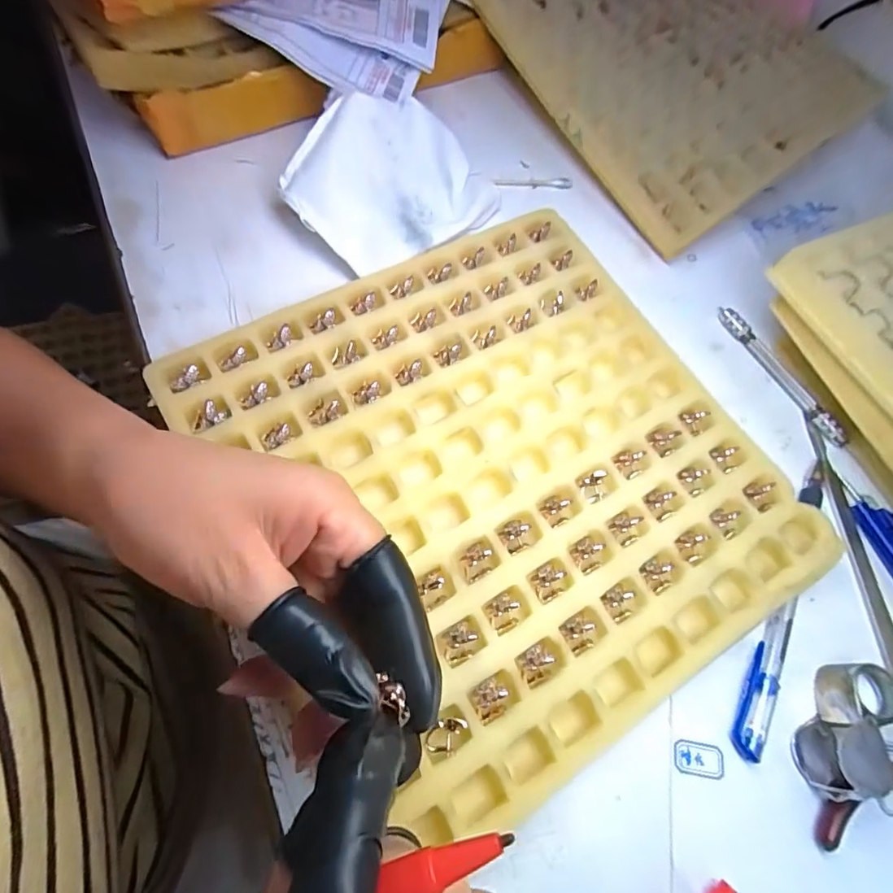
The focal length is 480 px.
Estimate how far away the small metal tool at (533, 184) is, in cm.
33.5
